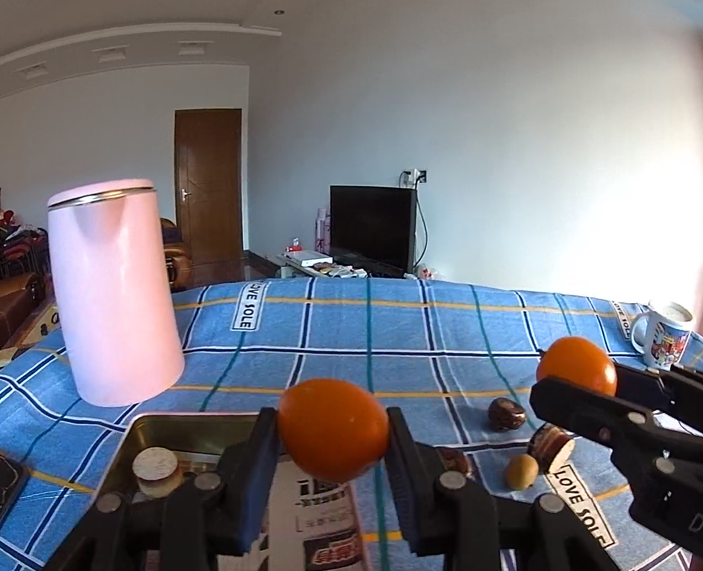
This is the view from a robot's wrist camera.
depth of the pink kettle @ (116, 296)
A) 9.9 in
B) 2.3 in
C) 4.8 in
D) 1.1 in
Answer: A) 9.9 in
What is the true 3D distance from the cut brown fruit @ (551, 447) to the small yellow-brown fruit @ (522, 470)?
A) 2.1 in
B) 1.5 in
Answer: B) 1.5 in
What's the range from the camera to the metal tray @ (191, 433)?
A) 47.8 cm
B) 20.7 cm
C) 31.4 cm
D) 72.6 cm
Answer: B) 20.7 cm
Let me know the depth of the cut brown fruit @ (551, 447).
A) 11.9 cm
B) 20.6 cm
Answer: B) 20.6 cm
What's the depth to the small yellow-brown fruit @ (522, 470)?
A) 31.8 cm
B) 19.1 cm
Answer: B) 19.1 cm
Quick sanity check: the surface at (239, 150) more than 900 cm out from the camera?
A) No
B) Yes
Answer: A) No
